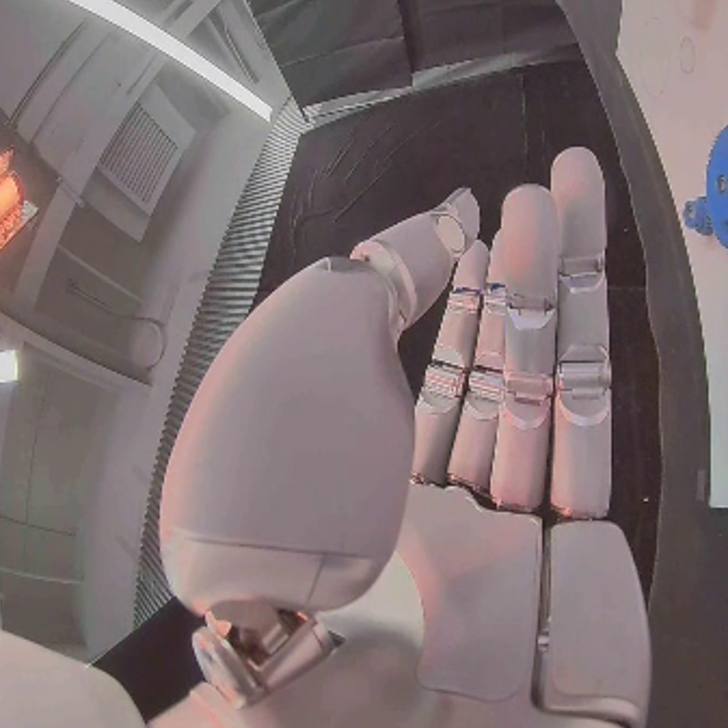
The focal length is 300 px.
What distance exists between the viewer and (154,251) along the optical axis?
62.90 inches

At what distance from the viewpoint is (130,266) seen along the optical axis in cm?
150.1

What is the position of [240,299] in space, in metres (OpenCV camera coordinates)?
(-0.534, -0.212, 1.195)

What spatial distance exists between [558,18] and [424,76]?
0.603m

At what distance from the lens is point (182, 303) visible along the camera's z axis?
4.672 feet

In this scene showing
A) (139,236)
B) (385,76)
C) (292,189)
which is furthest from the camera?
(139,236)

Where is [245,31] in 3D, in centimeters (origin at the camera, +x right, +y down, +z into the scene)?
(-117.0, -238.0, 185.2)

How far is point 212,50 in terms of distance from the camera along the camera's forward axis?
169.4cm

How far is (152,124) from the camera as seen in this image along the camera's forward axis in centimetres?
140.0

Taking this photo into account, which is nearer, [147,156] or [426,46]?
[426,46]

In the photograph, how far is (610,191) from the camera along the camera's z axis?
0.567 metres

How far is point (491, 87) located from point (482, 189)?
0.422 meters

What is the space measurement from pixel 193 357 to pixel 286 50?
3.972 feet

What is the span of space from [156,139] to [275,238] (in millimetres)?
1302

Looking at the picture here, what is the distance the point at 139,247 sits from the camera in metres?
1.533

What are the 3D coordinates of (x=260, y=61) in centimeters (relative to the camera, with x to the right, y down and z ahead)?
(-105.2, -225.0, 208.1)

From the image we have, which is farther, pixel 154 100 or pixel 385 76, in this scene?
pixel 154 100

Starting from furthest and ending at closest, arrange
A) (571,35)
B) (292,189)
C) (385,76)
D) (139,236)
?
(139,236)
(292,189)
(385,76)
(571,35)

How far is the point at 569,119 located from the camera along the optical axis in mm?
644

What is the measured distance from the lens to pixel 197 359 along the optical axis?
4.097 ft

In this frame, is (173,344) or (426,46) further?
(173,344)

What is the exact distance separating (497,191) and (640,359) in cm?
54.1

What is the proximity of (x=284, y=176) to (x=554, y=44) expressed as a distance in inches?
51.14
